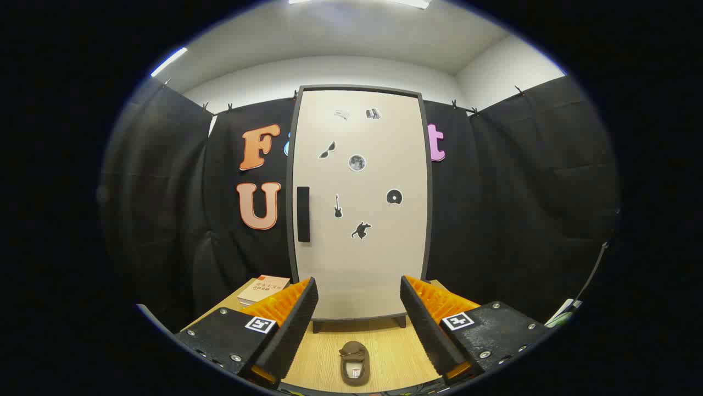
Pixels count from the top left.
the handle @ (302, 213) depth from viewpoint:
42 cm
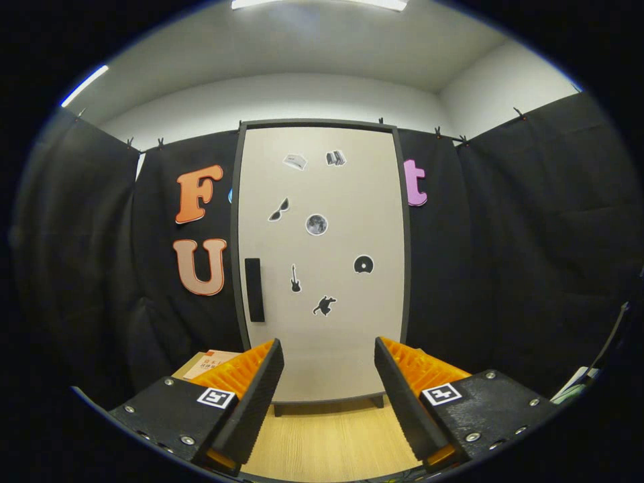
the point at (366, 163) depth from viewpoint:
46 cm
